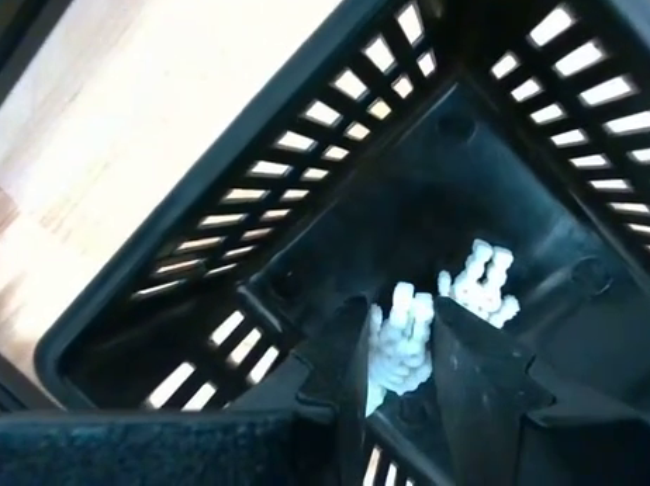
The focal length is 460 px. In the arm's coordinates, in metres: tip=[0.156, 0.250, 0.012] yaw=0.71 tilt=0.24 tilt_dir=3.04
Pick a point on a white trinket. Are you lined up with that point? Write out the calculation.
White trinket: at (400, 342)
Spot straight below the gripper: (400, 316)
Gap right in the image ≈ 0.000 m
Gap up in the image ≈ -0.006 m
Image right, in the arm's axes = (cos(yaw), sin(yaw)) = (cos(0.71), sin(0.71)) = (0.758, 0.652)
Image up, in the arm's axes = (-sin(yaw), cos(yaw)) = (-0.652, 0.758)
Move = gap right × image right + gap up × image up = 0.000 × (0.758, 0.652) + (-0.006) × (-0.652, 0.758) = (0.004, -0.005) m
Goal = tip + move = (0.156, 0.250) + (0.004, -0.005) = (0.160, 0.245) m
Distance to move = √(0.004² + (-0.005)²) = 0.006 m
Lined up (within 0.02 m)? 0.006 < 0.02, so yes
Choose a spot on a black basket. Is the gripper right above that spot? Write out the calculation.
Black basket: at (325, 191)
Spot straight below the gripper: (400, 316)
Gap right in the image ≈ -0.020 m
Gap up in the image ≈ 0.029 m
Image right, in the arm's axes = (cos(yaw), sin(yaw)) = (cos(0.71), sin(0.71)) = (0.758, 0.652)
Image up, in the arm's axes = (-sin(yaw), cos(yaw)) = (-0.652, 0.758)
Move = gap right × image right + gap up × image up = -0.020 × (0.758, 0.652) + 0.029 × (-0.652, 0.758) = (-0.034, 0.009) m
Goal = tip + move = (0.156, 0.250) + (-0.034, 0.009) = (0.122, 0.259) m
Distance to move = √((-0.034)² + 0.009²) = 0.035 m
Lined up (within 0.02 m)? 0.035 ≥ 0.02, so no
